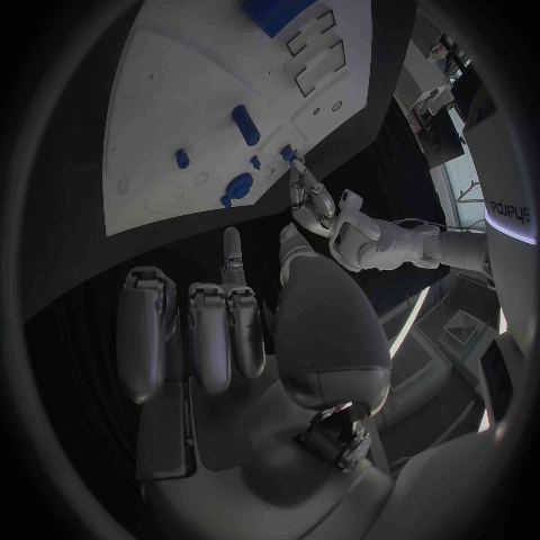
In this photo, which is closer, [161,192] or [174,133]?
[174,133]

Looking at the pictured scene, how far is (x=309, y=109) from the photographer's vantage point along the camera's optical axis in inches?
7.16

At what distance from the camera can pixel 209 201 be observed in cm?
28.5

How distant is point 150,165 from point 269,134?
0.593ft

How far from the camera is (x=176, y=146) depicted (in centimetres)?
11.9

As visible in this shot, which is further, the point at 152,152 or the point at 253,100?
the point at 253,100

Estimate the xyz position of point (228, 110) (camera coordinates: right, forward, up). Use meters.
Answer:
(-0.039, 0.120, 0.131)

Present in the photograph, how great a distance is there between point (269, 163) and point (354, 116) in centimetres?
24.6

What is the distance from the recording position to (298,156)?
0.33 meters

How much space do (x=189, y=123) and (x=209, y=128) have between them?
0.03 metres

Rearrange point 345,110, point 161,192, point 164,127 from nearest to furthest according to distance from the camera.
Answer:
point 164,127
point 161,192
point 345,110

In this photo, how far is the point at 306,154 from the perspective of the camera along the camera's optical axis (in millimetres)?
347

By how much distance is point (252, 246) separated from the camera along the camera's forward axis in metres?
0.84

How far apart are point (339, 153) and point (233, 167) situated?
0.43 metres

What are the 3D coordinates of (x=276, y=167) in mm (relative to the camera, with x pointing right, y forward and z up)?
(22, 322, 191)

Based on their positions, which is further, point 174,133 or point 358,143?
point 358,143

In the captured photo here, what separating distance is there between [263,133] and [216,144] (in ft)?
0.28

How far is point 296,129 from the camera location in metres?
0.23

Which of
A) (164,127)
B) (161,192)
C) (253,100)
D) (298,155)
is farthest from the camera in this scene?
(298,155)

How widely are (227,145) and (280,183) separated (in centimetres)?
30.3

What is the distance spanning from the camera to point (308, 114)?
0.19m

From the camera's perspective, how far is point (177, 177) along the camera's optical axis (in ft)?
0.56

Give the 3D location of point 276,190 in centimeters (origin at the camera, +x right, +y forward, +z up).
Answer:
(3.1, 47.5, 20.9)
